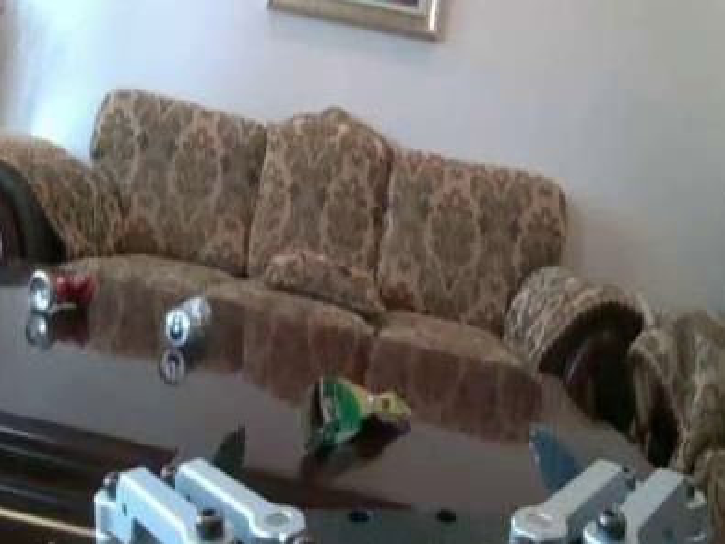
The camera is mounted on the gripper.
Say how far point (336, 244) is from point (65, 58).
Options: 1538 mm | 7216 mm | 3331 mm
1538 mm

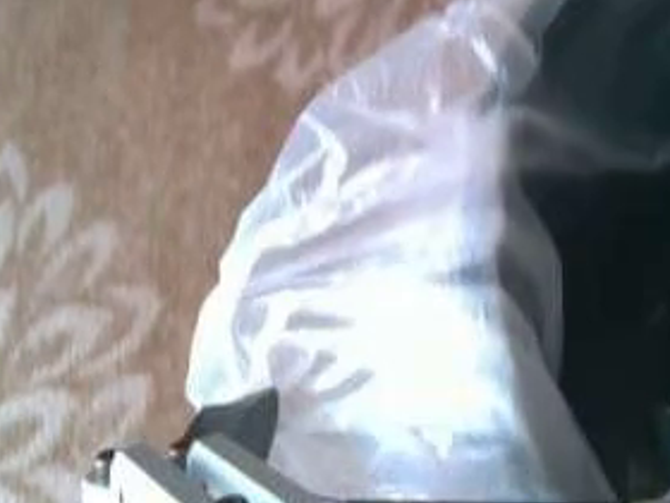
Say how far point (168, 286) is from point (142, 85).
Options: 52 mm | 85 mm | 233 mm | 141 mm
141 mm

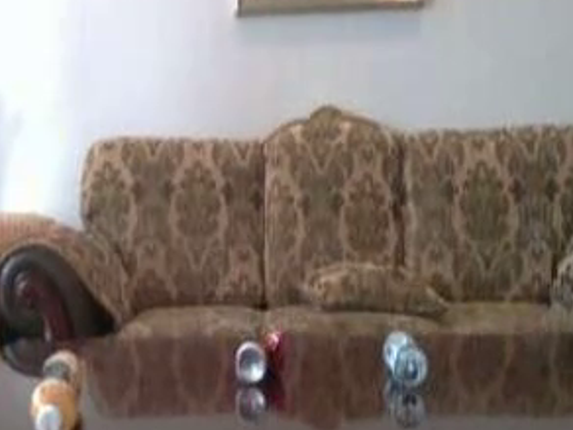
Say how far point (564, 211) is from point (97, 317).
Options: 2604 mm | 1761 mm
1761 mm

